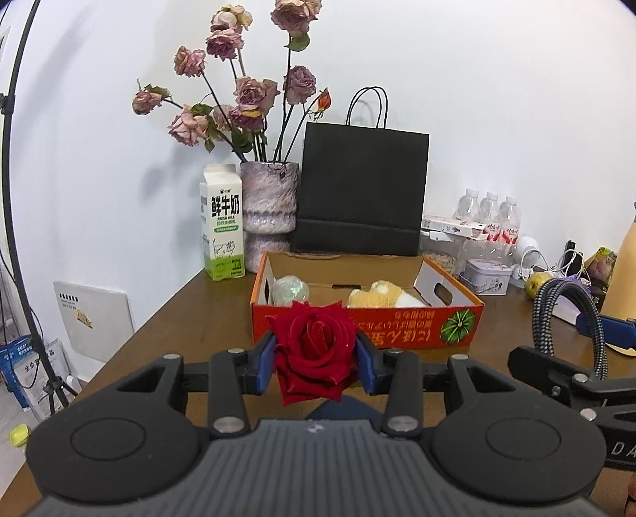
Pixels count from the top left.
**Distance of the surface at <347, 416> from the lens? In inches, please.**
About 9.5 inches from the camera.

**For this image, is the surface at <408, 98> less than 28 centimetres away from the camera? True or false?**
false

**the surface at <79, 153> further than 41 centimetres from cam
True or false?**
true

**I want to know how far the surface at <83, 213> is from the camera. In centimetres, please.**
About 73.0 centimetres.

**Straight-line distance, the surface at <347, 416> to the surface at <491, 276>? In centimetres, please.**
roughly 50.3 centimetres

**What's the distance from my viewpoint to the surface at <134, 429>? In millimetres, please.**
Looks like 49 millimetres.

